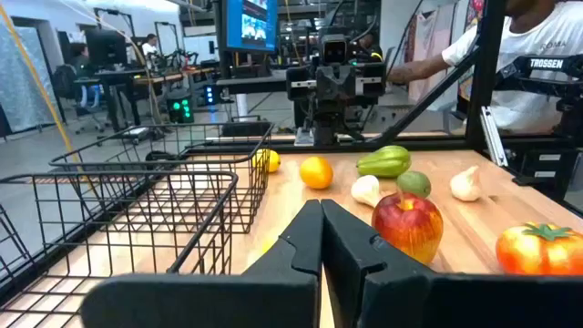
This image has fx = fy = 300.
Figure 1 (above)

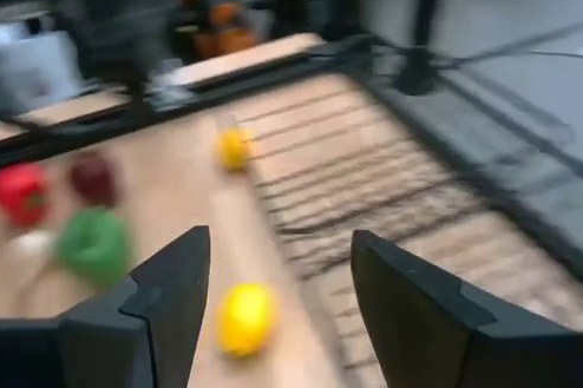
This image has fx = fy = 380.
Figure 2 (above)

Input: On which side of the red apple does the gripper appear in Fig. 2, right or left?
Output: right
